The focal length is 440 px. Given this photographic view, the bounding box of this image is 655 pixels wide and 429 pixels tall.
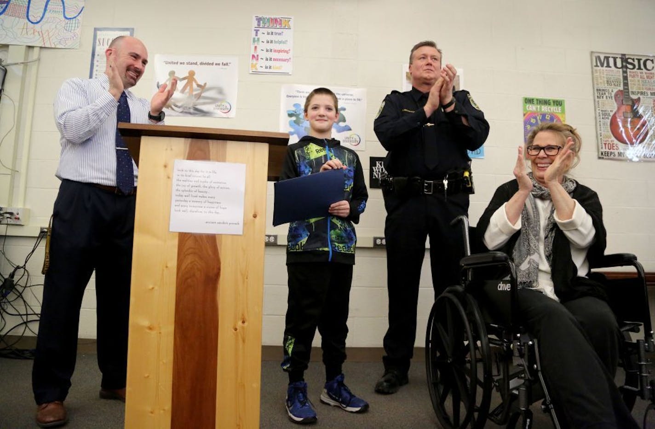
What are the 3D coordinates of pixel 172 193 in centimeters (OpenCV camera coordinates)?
(-41, -6, 116)

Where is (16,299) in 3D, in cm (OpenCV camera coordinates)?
(-200, 55, 281)

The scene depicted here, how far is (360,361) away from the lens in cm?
284

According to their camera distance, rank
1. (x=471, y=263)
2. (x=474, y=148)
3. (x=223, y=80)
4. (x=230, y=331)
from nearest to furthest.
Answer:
1. (x=230, y=331)
2. (x=471, y=263)
3. (x=474, y=148)
4. (x=223, y=80)

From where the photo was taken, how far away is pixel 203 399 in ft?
3.65

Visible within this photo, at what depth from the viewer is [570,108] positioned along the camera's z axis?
10.4 ft

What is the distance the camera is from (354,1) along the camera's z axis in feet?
10.1

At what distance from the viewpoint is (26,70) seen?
2.94 metres

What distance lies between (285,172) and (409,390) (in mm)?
1233

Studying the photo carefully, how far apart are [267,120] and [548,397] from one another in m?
2.33

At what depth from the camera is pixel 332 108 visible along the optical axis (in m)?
1.97

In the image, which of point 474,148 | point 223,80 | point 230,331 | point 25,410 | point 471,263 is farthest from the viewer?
point 223,80

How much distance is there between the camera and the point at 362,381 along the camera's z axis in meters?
2.34

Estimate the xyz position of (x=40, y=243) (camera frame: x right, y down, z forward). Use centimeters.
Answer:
(-186, 19, 284)

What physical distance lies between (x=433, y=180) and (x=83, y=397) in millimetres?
1926

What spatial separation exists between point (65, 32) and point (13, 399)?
7.66 ft

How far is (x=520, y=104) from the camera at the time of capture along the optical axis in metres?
3.13

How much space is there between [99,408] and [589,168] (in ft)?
10.9

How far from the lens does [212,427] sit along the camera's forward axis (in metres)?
1.11

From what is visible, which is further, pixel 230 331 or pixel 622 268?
pixel 622 268

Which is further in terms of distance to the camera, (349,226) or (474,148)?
(474,148)

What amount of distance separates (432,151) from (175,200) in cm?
146

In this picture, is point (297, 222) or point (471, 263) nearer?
point (471, 263)
